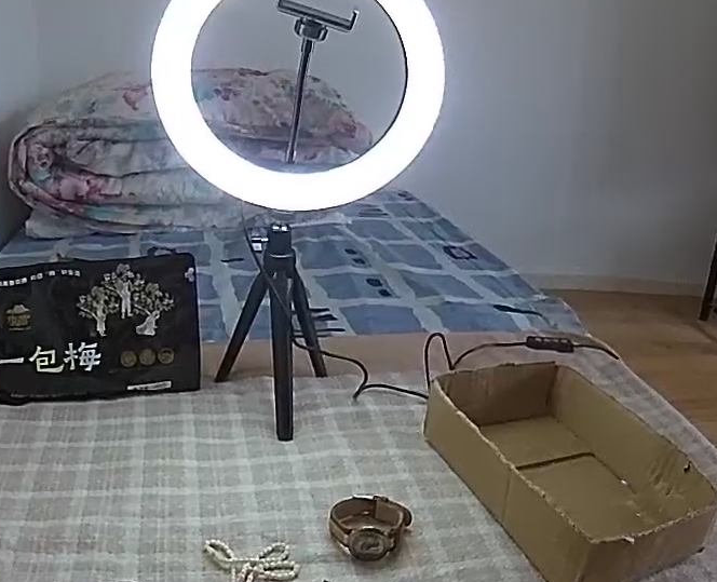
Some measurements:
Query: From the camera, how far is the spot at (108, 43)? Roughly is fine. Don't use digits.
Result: Five feet
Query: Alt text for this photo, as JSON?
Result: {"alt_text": "A lit ring light on a tripod stands on a bed, with a black bag, an open box, a watch and a string of beads nearby."}
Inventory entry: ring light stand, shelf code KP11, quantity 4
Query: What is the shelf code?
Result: The shelf code is KP11.
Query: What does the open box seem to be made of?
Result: The open box seems to be made of brown cardboard.
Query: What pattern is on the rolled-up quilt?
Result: A floral print
